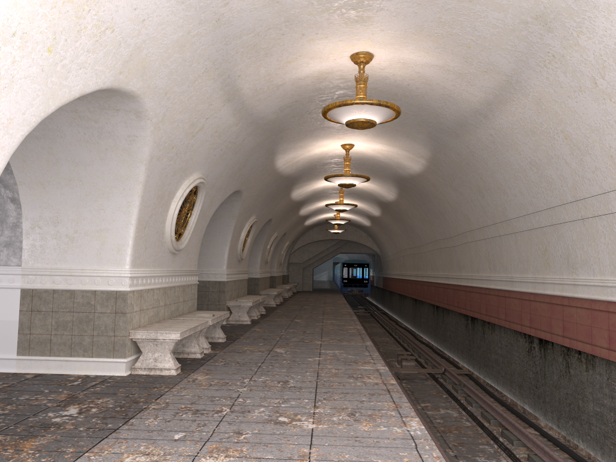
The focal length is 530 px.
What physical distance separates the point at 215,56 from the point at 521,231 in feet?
18.8

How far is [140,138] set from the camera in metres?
5.72

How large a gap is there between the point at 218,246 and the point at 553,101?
8150mm

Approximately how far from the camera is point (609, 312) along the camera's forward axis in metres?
6.18

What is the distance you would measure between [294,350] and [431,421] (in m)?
2.53

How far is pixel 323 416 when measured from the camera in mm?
4595

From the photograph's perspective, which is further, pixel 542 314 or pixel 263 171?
pixel 263 171

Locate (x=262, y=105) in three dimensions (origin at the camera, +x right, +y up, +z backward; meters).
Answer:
(-0.65, 1.81, -7.69)

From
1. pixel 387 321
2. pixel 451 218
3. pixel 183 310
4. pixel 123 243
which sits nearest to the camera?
pixel 123 243

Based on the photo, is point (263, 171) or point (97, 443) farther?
point (263, 171)

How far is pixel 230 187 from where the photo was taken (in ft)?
32.8

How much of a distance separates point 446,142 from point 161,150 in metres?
5.21

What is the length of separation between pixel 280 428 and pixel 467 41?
14.7 ft

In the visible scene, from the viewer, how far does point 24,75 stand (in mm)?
3504

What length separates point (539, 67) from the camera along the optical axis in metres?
5.58

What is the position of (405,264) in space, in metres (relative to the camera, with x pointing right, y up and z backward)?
(4.03, -1.38, -22.01)

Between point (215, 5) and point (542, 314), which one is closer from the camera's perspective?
point (215, 5)

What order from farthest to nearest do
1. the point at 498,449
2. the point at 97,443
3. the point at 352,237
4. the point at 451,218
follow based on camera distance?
1. the point at 352,237
2. the point at 451,218
3. the point at 498,449
4. the point at 97,443

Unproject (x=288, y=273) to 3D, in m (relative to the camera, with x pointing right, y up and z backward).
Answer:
(-1.16, -2.52, -31.64)

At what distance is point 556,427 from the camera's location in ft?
25.4

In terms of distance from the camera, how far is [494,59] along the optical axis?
5.98 meters

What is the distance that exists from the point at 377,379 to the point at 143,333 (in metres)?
2.79

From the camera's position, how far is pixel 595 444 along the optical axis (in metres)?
6.62
